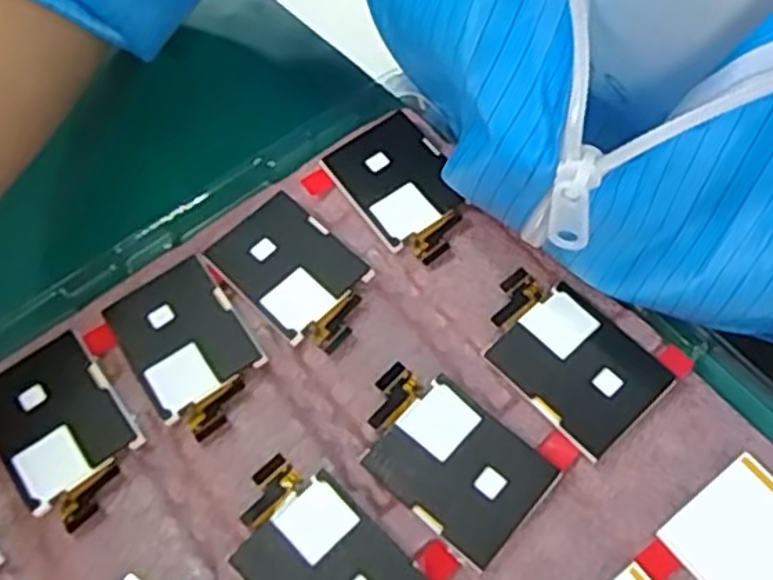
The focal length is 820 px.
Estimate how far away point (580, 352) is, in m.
0.24
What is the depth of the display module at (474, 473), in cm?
23.5
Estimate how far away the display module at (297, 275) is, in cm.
26.8
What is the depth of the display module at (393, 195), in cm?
28.3
